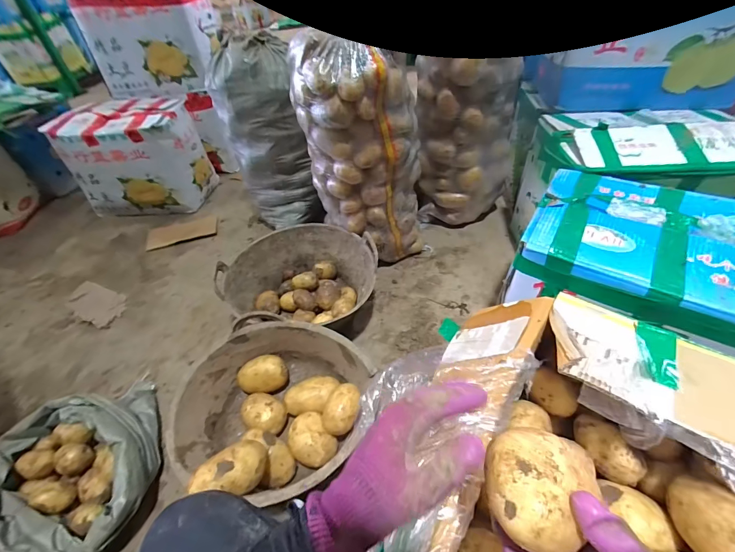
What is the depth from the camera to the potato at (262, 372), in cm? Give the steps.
Opposite edges: (236, 375), (288, 375)
Physical size across the line of sight ≈ 11.7 cm
Size in the image = 288 − 236 = 52 px
Focal length ≈ 350 px
Distance from the camera = focal length × physical size / size in the image = 350 × 11.7 / 52 = 78.7 cm
